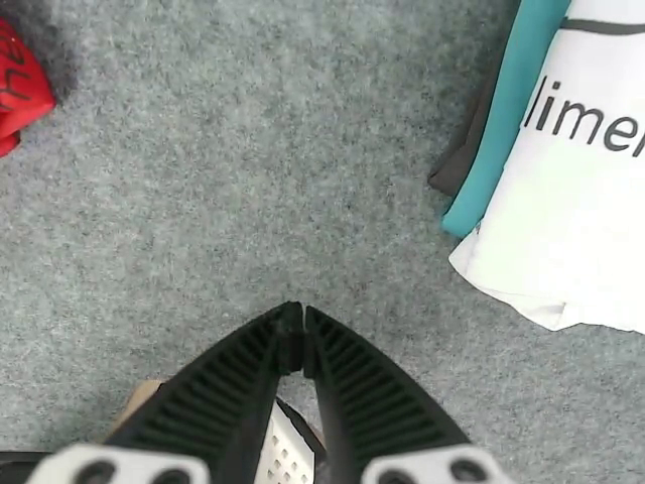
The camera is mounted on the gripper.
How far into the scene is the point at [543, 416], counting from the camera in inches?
10.6 in

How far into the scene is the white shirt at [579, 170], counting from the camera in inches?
6.9 in

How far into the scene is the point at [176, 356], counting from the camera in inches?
9.8 in

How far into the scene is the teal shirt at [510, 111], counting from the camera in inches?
7.3 in

